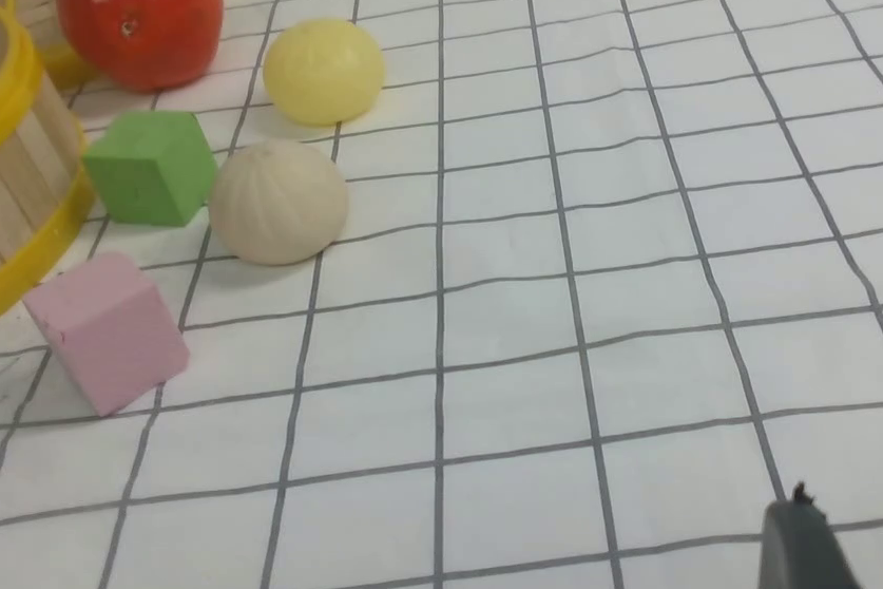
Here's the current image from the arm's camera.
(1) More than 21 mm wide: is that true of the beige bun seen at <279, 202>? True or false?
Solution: True
